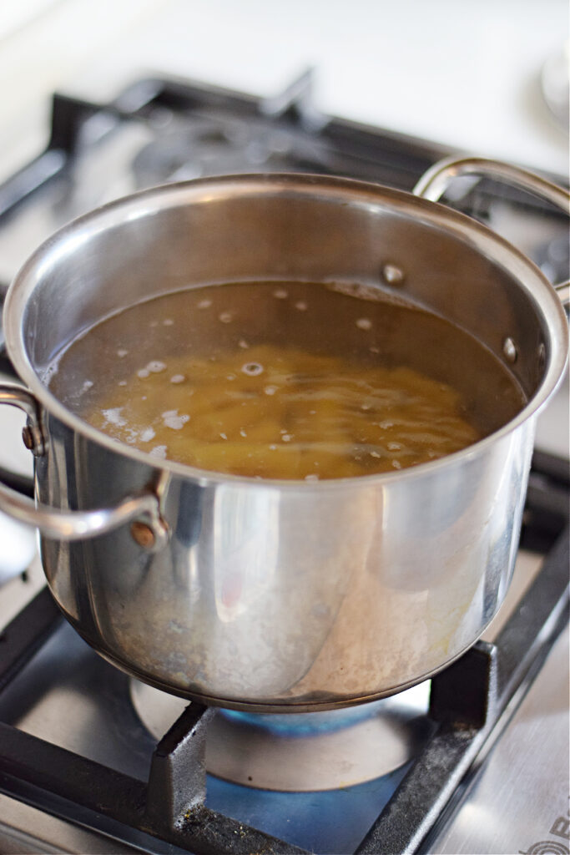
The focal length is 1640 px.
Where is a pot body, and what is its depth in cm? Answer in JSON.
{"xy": [290, 574], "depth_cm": 64.1}
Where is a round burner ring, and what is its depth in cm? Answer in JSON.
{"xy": [301, 741], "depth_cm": 76.4}
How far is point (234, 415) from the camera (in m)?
0.756
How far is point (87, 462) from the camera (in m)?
0.649
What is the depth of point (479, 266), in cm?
77.4
